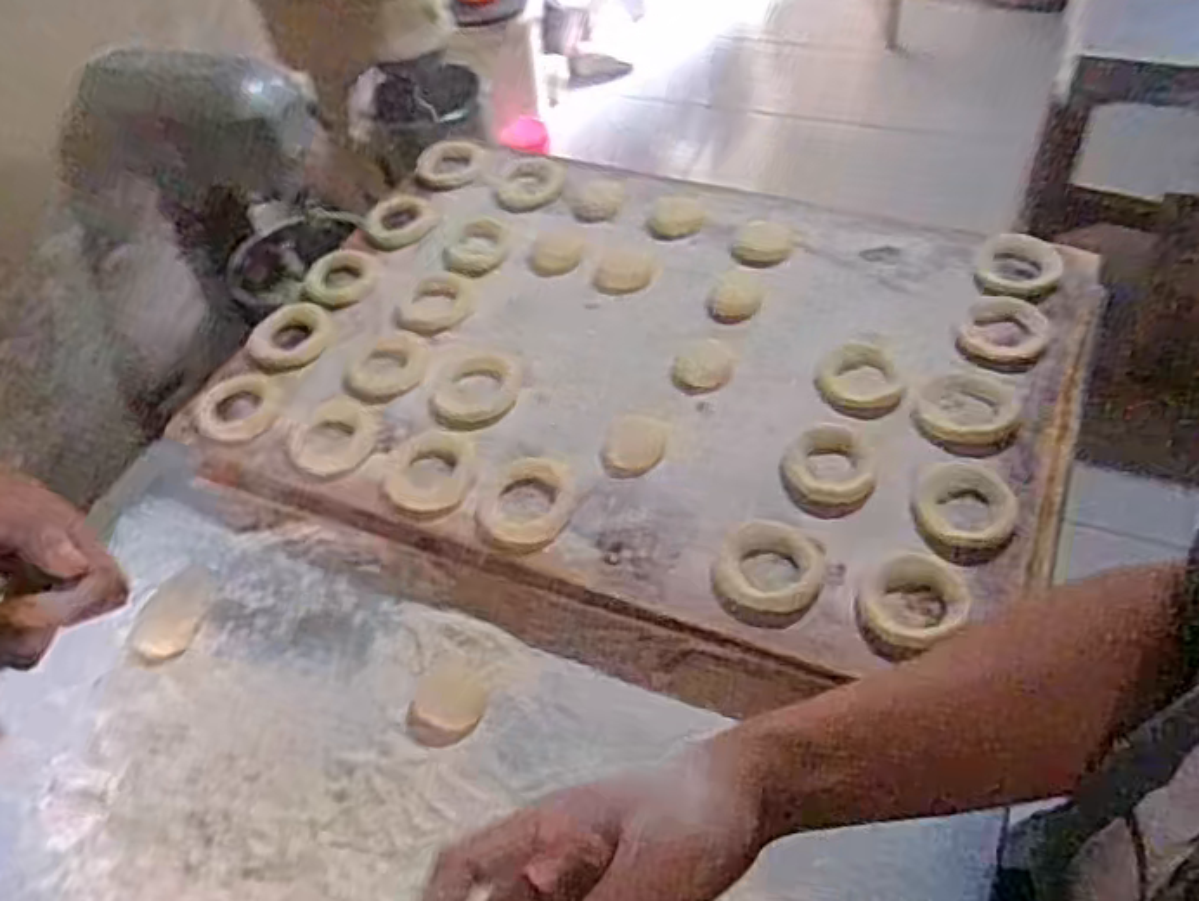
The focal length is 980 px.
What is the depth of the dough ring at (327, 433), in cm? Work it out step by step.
Endpoints: (289, 438), (377, 438)
Physical size ≈ 6.5 cm
Size in pixels = 377 - 289 = 88 px
Depth = focal length * physical size / size in pixels = 980 * 6.5 / 88 = 72.4 cm
